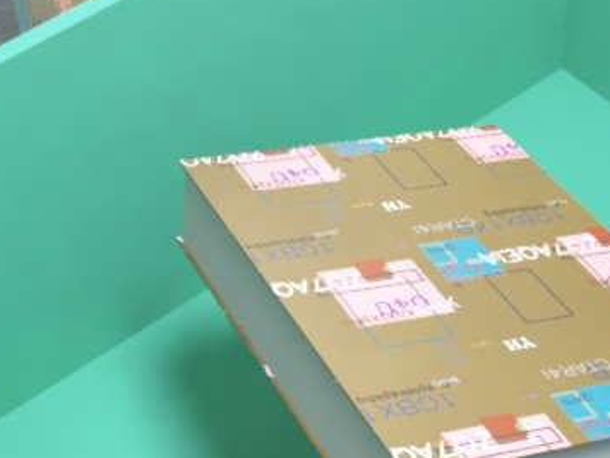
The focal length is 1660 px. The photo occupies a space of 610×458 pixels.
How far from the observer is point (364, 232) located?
52.6cm

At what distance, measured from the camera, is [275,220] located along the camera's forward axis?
52.8 centimetres

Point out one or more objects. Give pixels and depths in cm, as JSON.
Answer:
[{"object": "book", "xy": [472, 342], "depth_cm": 47.6}]

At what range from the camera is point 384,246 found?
20.46 inches

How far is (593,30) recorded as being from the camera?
0.755 m

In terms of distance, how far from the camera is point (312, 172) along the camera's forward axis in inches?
21.99

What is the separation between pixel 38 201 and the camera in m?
0.609
